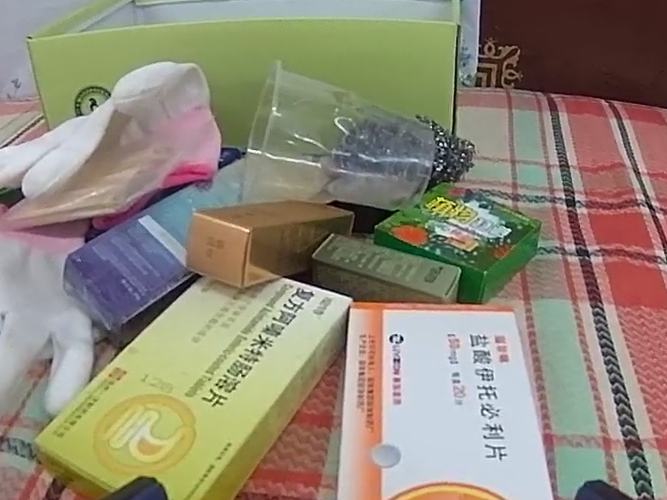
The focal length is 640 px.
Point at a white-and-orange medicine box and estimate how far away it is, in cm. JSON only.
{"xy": [448, 443], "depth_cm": 20.0}
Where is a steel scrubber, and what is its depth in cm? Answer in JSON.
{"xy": [451, 152], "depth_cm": 32.2}
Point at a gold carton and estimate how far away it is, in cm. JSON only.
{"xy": [265, 243], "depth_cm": 24.6}
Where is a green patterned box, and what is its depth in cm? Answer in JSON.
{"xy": [457, 238], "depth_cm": 28.9}
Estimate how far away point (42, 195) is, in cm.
27.3
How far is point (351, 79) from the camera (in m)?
0.343
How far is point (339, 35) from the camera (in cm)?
32.6
